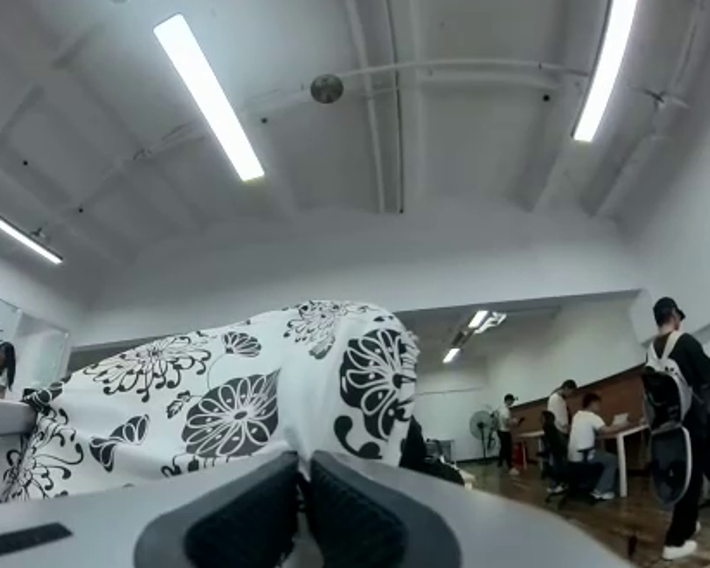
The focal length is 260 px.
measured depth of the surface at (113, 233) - 2.578 meters
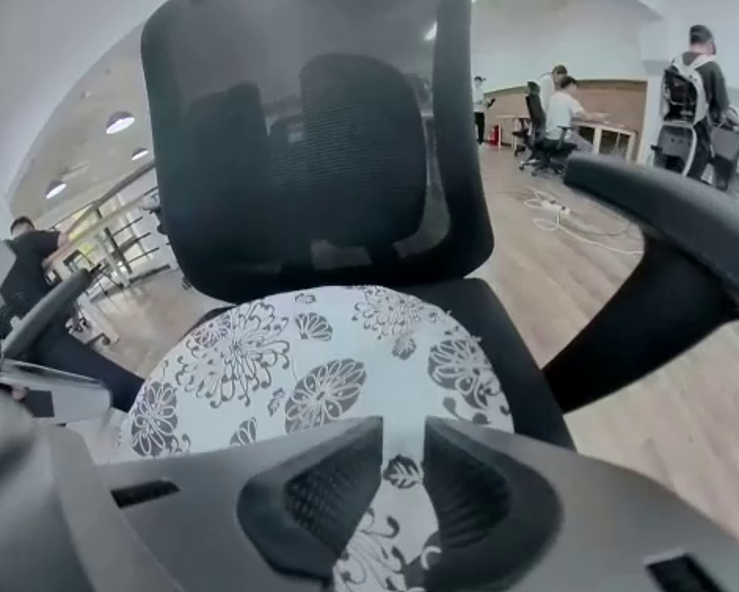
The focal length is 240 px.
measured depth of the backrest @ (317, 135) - 0.245 meters
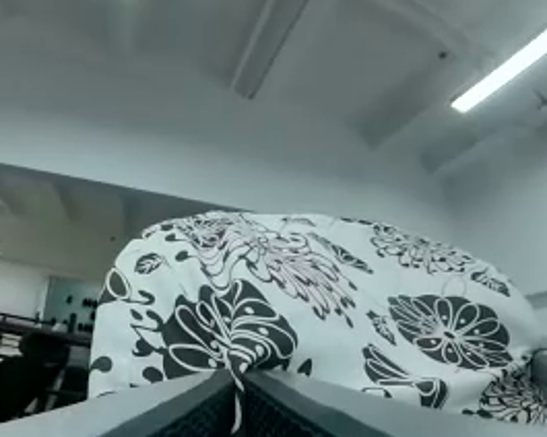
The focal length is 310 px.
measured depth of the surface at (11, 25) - 1.805 meters
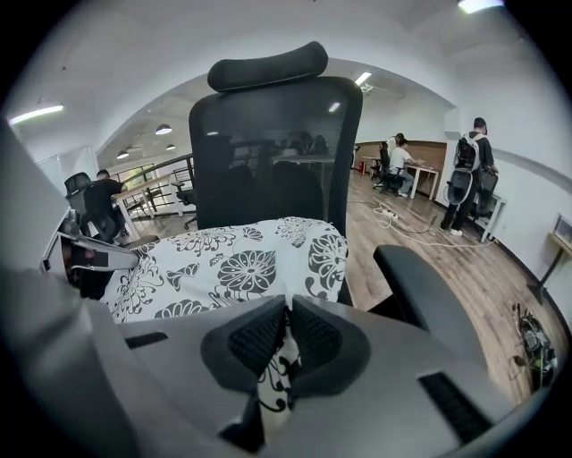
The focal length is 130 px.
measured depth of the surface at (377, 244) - 1.106 meters
